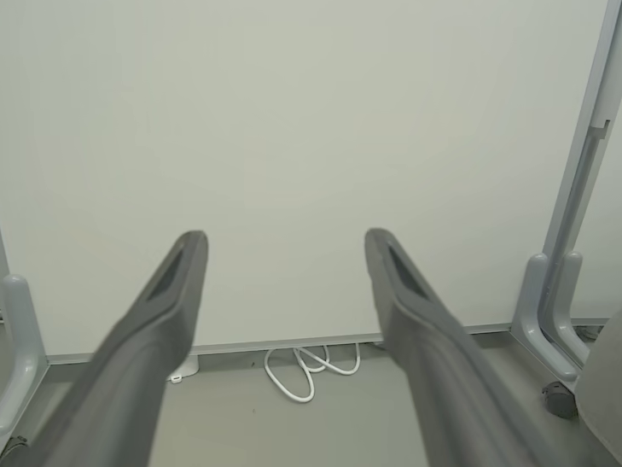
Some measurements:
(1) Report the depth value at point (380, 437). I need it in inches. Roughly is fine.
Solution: I'd say 28 in.
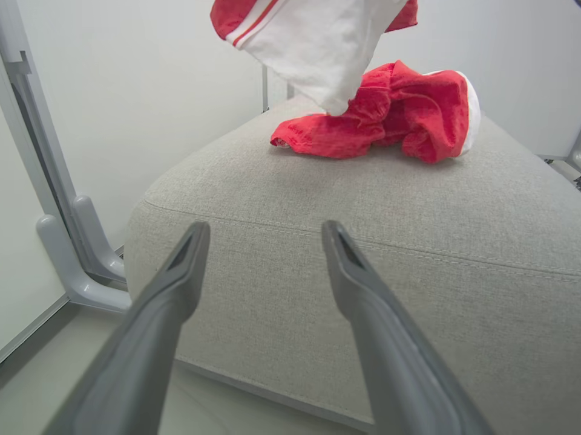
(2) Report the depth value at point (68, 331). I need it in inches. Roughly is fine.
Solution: I'd say 22 in.
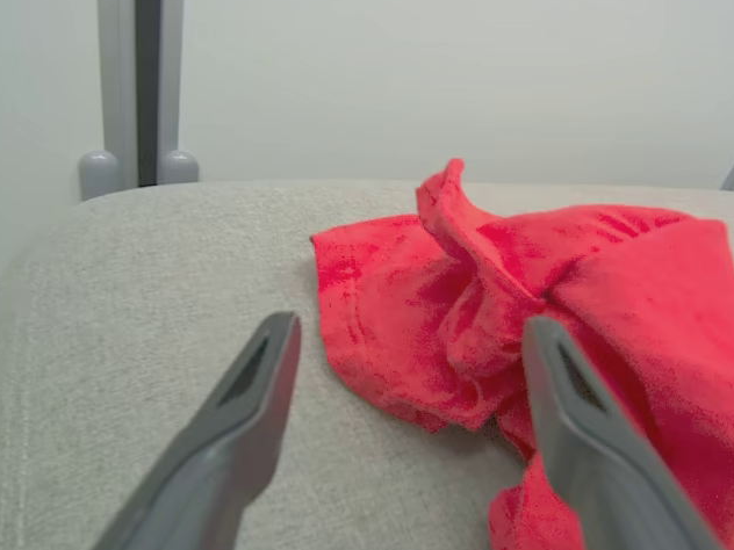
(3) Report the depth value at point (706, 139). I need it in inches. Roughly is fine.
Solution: I'd say 41 in.
